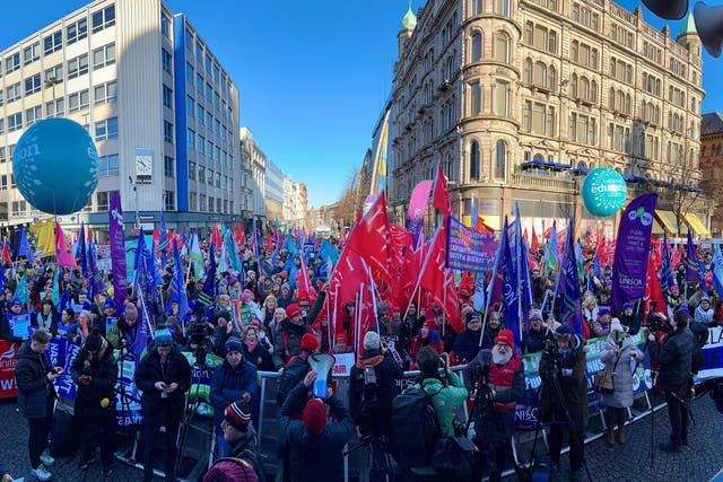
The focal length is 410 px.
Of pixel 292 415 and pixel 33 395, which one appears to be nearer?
pixel 292 415

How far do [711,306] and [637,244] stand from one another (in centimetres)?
435

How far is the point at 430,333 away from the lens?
649 cm

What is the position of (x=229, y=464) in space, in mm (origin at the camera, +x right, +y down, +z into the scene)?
(-784, 1333, 2426)

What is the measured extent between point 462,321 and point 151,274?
706cm

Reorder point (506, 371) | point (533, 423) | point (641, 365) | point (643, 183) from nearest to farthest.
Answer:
point (506, 371)
point (533, 423)
point (641, 365)
point (643, 183)

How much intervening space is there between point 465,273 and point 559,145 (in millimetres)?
29254

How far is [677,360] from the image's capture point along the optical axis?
5.18m

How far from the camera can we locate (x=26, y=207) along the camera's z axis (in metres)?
44.1

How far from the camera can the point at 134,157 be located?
36125mm

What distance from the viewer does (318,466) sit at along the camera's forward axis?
3014 millimetres

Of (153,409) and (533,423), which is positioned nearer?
(153,409)

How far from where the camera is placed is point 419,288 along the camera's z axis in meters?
8.23

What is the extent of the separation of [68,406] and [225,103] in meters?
56.5

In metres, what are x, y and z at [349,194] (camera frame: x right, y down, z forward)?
(-2.28, -8.92, 78.38)

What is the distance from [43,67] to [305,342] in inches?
2034

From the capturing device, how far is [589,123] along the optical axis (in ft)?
126

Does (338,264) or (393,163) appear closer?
(338,264)

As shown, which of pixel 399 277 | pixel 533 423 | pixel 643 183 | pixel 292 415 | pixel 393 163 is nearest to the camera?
pixel 292 415

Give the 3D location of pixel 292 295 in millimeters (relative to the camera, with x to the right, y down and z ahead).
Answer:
(-1657, 1293, 9703)

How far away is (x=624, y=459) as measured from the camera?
509 cm

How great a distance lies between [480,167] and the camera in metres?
29.7

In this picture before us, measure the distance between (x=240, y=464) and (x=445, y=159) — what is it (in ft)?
112
